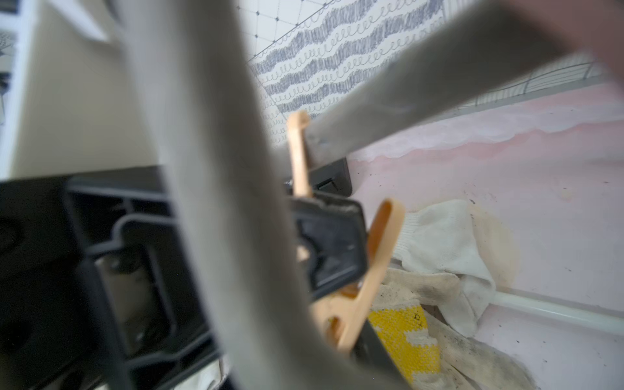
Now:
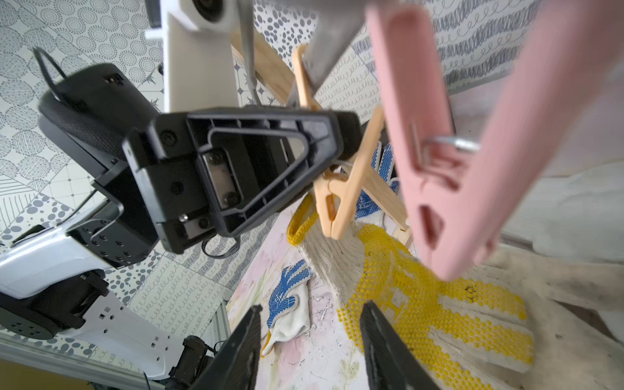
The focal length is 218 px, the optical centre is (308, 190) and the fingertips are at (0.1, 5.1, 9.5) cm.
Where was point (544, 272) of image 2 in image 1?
[409, 284]
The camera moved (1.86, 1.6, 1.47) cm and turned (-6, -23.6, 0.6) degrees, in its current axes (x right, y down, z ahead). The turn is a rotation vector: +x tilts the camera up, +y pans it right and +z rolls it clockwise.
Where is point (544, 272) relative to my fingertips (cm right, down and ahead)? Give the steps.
Match in image 1: (409, 284)
Lens distortion: small, but non-square pixels can throw off triangulation
Estimated depth ≈ 18.7 cm
Right of the camera ≈ 20.3 cm
Down from the camera ≈ 6.5 cm
From the fingertips = (right, down, depth) - fingertips = (20.3, 6.5, 18.7) - (0.1, 5.1, 9.5) = (20.2, 1.4, 9.2) cm
Would the fingertips close on that exact spot? no
